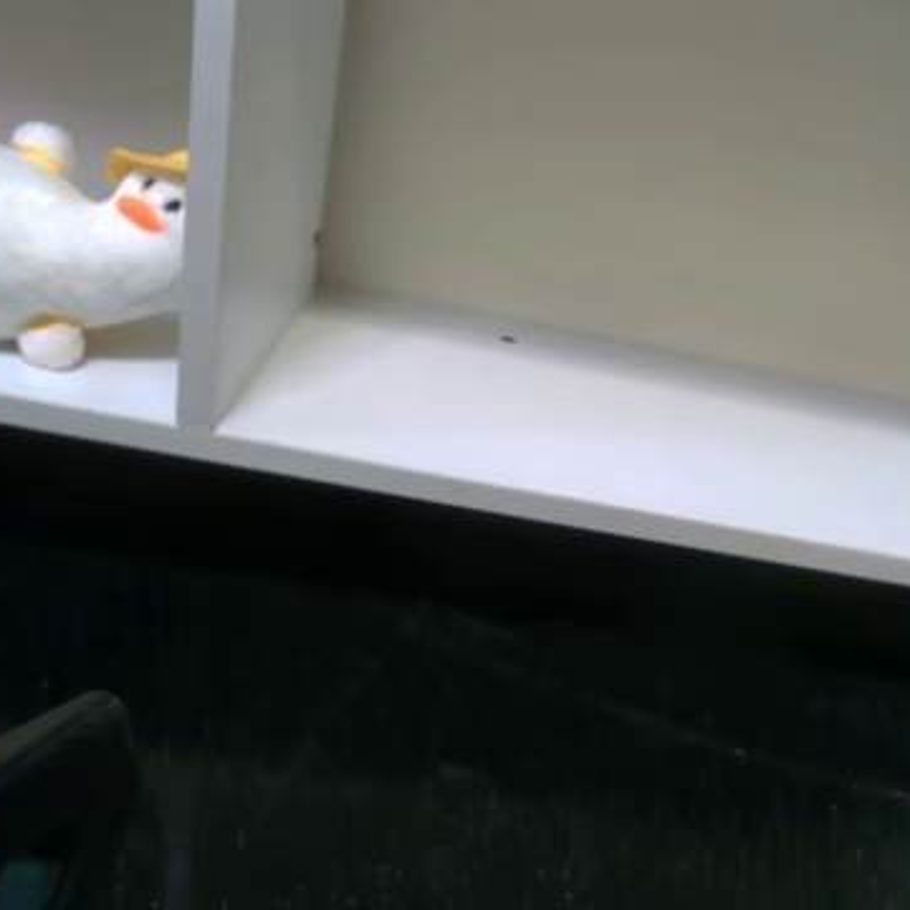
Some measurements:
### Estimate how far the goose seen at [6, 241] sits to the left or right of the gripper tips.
For the goose seen at [6, 241]: 18.8 centimeters left.

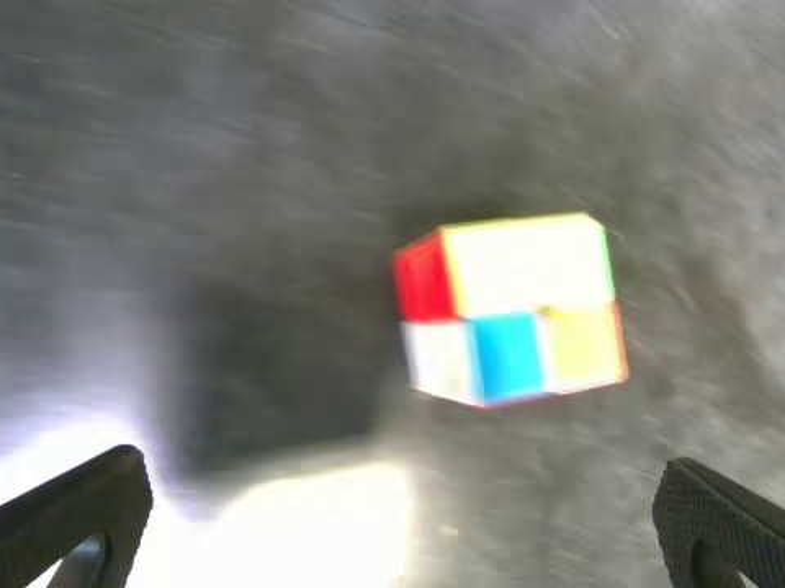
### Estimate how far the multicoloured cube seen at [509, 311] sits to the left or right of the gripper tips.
For the multicoloured cube seen at [509, 311]: 3.0 centimeters right.

